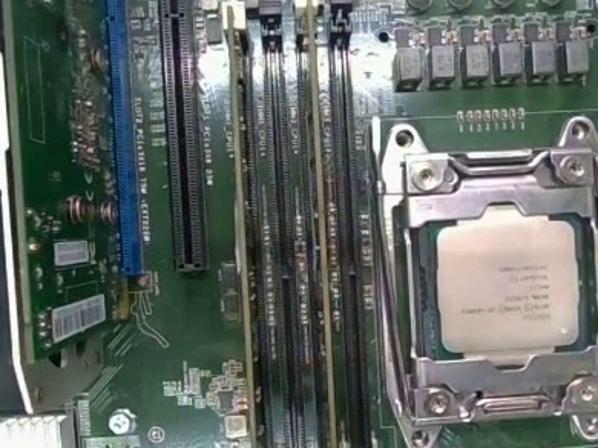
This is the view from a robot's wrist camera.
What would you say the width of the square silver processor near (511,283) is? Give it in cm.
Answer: 4.4 centimetres
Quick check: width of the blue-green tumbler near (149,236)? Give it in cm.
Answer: Not found
